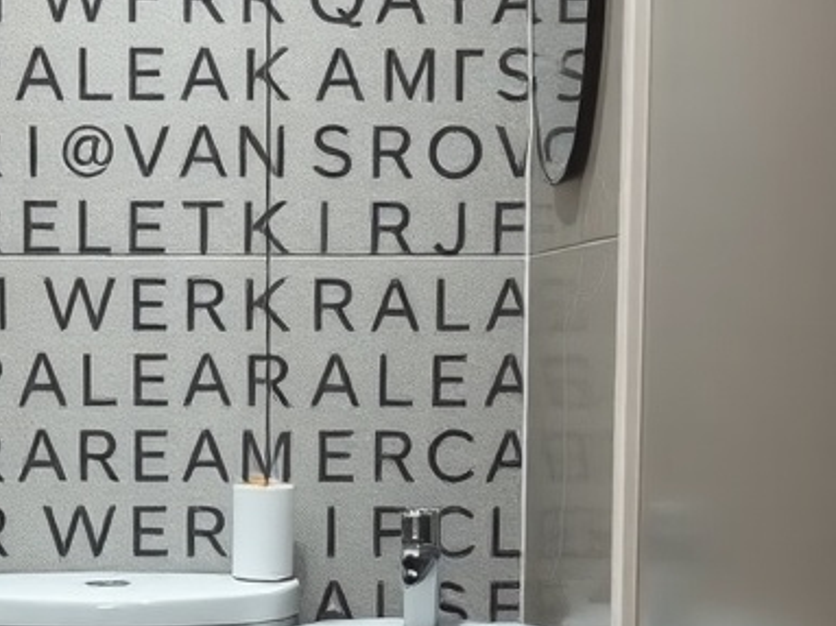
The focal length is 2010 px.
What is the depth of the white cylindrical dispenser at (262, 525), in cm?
228.9
